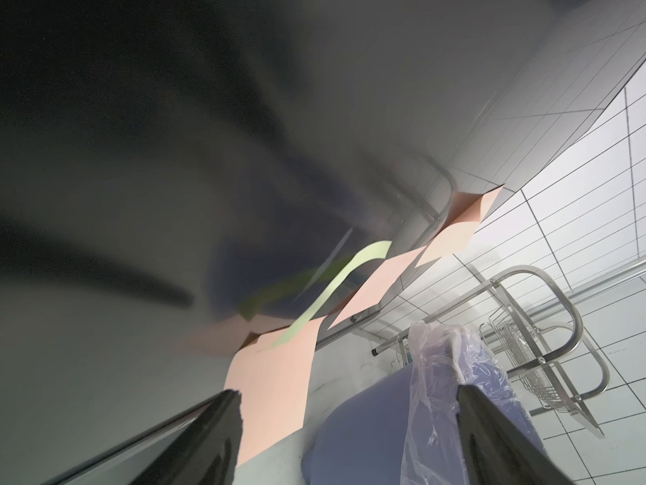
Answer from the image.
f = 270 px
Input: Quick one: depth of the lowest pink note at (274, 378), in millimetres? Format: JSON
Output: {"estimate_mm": 162}
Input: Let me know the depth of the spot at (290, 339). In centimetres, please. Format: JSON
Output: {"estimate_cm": 17}
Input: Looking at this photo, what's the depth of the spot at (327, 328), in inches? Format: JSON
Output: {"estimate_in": 9}
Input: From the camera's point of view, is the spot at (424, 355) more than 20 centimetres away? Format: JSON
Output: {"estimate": true}
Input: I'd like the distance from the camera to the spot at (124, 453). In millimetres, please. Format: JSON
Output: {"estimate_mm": 139}
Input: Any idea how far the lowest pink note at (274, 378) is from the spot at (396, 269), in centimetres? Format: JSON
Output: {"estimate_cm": 12}
